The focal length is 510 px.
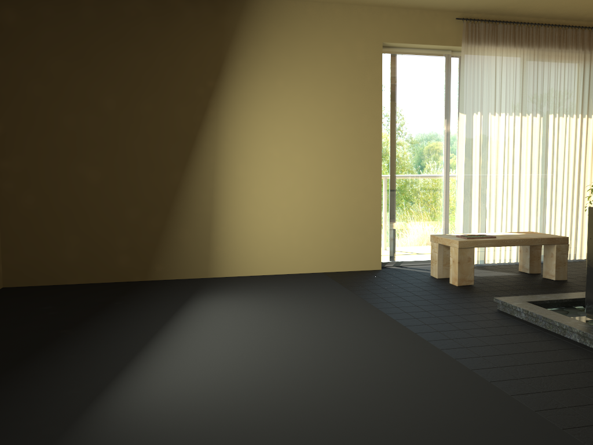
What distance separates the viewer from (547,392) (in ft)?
7.40

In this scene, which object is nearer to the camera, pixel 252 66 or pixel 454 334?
pixel 454 334

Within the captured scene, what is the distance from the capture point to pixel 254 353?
110 inches

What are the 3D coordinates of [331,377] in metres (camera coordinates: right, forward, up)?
(0.17, 2.44, -0.77)

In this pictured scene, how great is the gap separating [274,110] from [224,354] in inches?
111

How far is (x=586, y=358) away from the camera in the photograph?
2.67 meters

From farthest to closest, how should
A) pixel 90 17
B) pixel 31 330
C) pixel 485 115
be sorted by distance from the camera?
pixel 485 115
pixel 90 17
pixel 31 330

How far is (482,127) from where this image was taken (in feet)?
17.8

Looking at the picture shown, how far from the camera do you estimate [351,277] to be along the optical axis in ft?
16.1

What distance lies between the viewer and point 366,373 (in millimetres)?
2492

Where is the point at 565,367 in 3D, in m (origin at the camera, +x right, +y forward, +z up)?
(1.34, 2.56, -0.76)

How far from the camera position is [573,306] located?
3.72 meters

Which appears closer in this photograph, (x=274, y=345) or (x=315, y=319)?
(x=274, y=345)

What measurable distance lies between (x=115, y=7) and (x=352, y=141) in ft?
8.26

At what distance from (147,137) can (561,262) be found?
396 cm

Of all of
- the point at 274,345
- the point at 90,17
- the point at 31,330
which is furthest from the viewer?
the point at 90,17

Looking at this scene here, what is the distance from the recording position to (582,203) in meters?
5.78

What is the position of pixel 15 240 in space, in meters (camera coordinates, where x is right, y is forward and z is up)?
(-2.49, 4.55, -0.23)

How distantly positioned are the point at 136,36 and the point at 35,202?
1749mm

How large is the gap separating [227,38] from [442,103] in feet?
7.80

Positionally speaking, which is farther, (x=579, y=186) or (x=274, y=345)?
(x=579, y=186)

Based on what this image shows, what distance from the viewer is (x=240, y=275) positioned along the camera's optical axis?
16.4ft

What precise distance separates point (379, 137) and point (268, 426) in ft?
12.3
